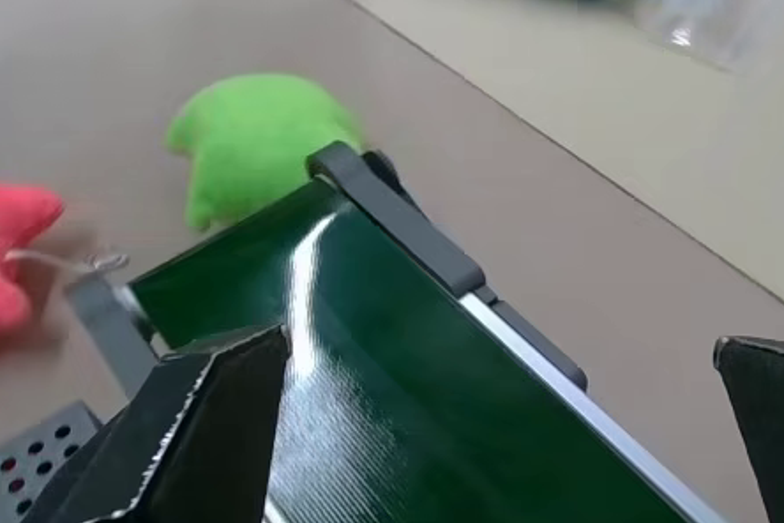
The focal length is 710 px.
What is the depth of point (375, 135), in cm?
37.1
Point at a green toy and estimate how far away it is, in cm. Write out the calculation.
Position in the image: (249, 129)
Endpoints: (192, 169), (333, 98)
Apparent span = √((333 - 192)² + (169 - 98)²) = 158 px
Real span ≈ 7.1 cm
Depth = focal length · real span / apparent span = 710 · 7.1 / 158 = 31.9 cm
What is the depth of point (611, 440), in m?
0.181
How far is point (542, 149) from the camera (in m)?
0.358
